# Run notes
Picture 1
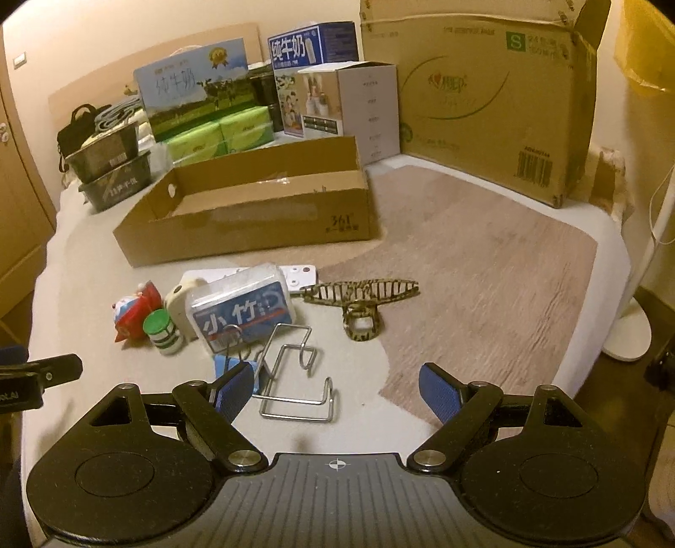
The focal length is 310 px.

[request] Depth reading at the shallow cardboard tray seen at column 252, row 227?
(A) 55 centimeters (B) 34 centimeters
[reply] (B) 34 centimeters
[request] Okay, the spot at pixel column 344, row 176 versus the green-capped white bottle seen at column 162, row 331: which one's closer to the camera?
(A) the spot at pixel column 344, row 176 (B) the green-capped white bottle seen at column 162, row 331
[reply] (B) the green-capped white bottle seen at column 162, row 331
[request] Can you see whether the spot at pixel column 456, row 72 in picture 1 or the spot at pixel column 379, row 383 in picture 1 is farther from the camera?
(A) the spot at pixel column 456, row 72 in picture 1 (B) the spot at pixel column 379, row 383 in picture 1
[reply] (A) the spot at pixel column 456, row 72 in picture 1
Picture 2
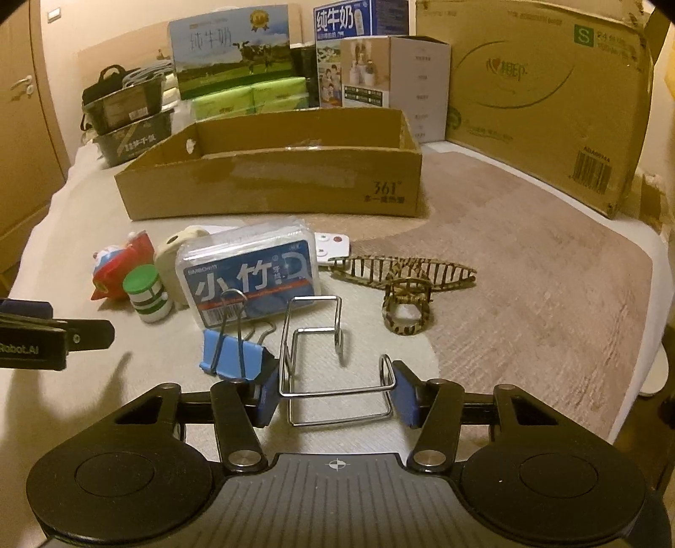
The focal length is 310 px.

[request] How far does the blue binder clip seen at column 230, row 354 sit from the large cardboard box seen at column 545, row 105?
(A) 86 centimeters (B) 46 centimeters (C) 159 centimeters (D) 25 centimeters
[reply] (B) 46 centimeters
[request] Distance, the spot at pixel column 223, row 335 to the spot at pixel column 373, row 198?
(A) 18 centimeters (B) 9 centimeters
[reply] (A) 18 centimeters
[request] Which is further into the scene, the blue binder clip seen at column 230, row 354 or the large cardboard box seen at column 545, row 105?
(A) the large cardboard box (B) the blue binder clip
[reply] (A) the large cardboard box
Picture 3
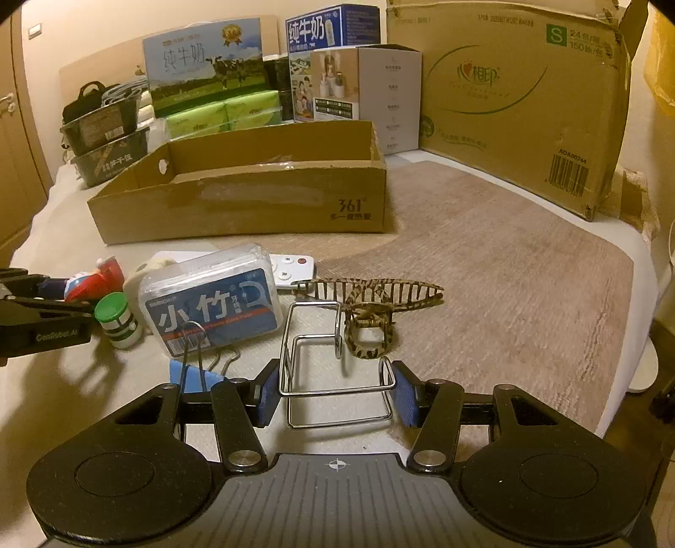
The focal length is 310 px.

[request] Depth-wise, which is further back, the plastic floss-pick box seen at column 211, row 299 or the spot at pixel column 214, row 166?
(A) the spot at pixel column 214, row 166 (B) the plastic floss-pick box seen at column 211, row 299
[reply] (A) the spot at pixel column 214, row 166
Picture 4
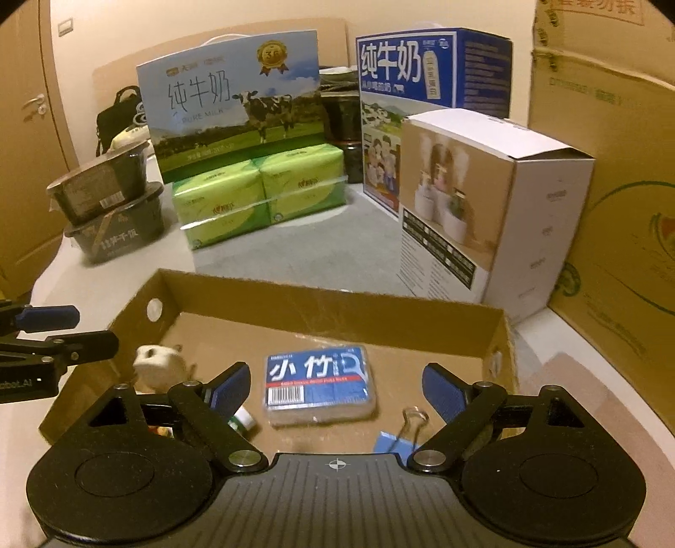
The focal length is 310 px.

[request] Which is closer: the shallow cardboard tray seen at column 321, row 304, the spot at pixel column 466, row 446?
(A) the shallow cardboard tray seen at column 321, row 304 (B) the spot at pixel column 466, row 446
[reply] (B) the spot at pixel column 466, row 446
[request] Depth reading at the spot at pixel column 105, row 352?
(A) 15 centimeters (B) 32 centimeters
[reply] (A) 15 centimeters
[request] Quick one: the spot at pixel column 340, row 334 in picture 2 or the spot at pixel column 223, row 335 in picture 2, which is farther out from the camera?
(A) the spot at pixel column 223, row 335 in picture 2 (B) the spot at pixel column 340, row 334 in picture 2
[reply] (B) the spot at pixel column 340, row 334 in picture 2
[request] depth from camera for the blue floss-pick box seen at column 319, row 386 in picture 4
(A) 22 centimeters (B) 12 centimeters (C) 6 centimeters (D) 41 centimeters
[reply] (A) 22 centimeters
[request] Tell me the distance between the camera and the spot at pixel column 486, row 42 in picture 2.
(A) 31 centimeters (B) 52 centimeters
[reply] (A) 31 centimeters
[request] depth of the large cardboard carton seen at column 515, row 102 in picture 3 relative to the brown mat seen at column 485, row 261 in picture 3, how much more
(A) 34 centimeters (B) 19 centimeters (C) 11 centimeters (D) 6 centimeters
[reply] (D) 6 centimeters
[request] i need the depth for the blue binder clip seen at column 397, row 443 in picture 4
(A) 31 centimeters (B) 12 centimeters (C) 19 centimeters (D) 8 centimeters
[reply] (C) 19 centimeters
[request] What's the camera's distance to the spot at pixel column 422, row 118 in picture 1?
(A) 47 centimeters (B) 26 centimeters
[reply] (A) 47 centimeters
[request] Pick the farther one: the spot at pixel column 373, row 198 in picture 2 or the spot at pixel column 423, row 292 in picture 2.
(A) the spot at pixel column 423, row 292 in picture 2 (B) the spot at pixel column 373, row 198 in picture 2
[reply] (B) the spot at pixel column 373, row 198 in picture 2
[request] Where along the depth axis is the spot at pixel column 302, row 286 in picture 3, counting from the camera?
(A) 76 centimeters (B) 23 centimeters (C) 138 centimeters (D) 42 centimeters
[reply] (B) 23 centimeters
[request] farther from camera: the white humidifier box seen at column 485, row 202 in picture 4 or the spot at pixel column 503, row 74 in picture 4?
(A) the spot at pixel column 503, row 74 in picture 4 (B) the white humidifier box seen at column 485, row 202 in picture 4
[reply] (A) the spot at pixel column 503, row 74 in picture 4
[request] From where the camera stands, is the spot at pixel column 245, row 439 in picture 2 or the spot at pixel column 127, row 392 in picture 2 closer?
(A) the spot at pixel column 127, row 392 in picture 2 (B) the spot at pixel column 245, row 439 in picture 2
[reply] (B) the spot at pixel column 245, row 439 in picture 2
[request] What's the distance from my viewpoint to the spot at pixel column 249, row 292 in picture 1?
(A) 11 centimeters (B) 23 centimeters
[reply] (B) 23 centimeters
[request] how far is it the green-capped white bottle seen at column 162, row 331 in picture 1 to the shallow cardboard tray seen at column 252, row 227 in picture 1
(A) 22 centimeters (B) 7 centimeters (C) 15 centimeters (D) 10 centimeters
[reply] (C) 15 centimeters
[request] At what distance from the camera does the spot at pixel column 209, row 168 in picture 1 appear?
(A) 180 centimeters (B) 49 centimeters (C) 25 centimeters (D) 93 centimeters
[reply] (B) 49 centimeters
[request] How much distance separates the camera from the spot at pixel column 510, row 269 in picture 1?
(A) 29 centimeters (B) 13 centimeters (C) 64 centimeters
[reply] (A) 29 centimeters
